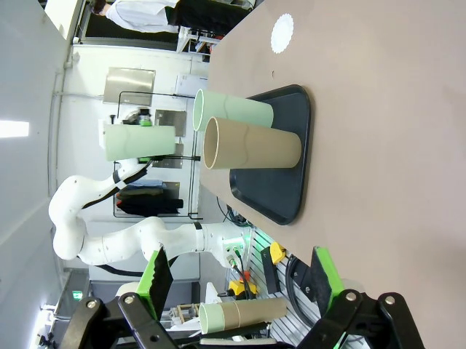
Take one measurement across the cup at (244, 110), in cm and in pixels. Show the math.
Real span ≈ 16.9 cm
Edge pixels: (193, 110), (272, 110)
Span in the image = 272 - 193 = 79 px
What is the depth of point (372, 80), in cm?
30.0
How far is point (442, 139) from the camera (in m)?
0.212
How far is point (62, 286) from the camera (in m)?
3.826
